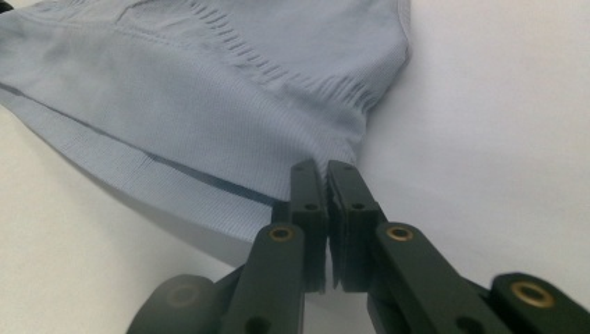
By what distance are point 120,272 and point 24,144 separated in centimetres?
11.3

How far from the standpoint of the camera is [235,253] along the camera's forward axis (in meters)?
0.11

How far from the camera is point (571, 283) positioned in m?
0.11

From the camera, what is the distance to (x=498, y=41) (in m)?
0.20

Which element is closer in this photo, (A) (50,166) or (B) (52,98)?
(A) (50,166)

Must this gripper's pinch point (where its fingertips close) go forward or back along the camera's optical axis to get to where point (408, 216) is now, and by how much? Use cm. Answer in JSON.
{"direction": "forward", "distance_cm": 2.1}

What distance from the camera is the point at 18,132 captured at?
182 mm

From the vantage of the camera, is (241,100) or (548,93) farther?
(548,93)

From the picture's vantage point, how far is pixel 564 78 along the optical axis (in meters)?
0.18

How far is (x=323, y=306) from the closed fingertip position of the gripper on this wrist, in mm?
47

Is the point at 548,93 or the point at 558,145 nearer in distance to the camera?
the point at 558,145

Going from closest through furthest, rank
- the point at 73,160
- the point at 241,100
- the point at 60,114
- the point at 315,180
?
the point at 315,180 → the point at 241,100 → the point at 73,160 → the point at 60,114

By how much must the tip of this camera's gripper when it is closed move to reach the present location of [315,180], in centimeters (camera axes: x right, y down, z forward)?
(-0.2, -0.2, -2.0)

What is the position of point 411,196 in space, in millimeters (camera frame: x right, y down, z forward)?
(54, 14, 139)

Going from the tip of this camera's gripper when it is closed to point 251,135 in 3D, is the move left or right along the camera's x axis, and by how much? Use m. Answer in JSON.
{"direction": "left", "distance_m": 0.028}

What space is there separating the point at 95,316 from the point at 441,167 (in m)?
0.16

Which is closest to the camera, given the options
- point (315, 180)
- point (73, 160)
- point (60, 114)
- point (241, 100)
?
point (315, 180)

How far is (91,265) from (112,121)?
0.08 meters

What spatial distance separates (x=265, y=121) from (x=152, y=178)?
64 mm

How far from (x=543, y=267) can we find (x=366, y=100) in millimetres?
106

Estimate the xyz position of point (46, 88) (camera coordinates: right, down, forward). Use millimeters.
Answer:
(-162, -51, 196)

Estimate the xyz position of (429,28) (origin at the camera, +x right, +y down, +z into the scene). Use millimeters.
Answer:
(97, -99, 215)

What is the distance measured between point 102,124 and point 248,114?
3.85 inches

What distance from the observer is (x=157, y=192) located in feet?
0.46

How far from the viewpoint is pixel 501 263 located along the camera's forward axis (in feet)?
0.39

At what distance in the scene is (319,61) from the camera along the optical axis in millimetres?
176

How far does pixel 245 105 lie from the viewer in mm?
140
